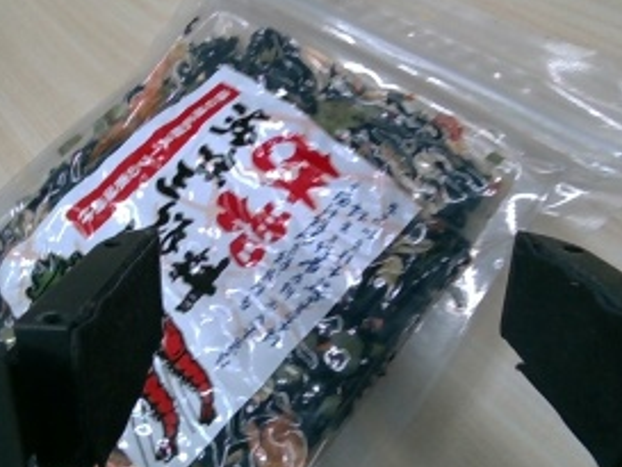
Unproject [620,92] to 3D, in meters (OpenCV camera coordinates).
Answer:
(0.111, -0.051, 0.182)

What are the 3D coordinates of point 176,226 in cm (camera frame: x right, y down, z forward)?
(-4.6, -0.2, 16.6)

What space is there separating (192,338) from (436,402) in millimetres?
77

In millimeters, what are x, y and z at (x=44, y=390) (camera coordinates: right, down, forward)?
(-35, 21, 64)

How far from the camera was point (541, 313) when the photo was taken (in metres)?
0.09

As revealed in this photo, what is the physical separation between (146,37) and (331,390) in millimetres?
175

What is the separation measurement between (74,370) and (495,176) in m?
0.15

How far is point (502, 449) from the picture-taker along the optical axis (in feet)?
0.48

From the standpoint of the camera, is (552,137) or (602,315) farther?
(552,137)

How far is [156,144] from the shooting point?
18.0cm

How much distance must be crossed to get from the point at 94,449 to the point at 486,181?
0.470 feet

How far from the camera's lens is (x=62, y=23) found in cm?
23.0

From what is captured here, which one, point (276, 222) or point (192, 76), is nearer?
point (276, 222)

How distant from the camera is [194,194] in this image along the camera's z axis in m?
0.17

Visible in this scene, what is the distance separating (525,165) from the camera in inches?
6.86

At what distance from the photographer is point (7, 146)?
20.8 cm

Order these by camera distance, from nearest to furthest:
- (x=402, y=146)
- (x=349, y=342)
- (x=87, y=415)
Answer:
(x=87, y=415) → (x=349, y=342) → (x=402, y=146)

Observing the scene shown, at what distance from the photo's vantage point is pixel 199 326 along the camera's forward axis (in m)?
0.15

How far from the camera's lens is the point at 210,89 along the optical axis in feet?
0.62

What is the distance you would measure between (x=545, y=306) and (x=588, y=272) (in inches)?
0.43

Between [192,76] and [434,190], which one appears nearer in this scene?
[434,190]

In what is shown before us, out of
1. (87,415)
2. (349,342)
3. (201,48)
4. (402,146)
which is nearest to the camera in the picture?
(87,415)

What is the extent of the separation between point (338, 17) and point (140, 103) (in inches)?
3.56
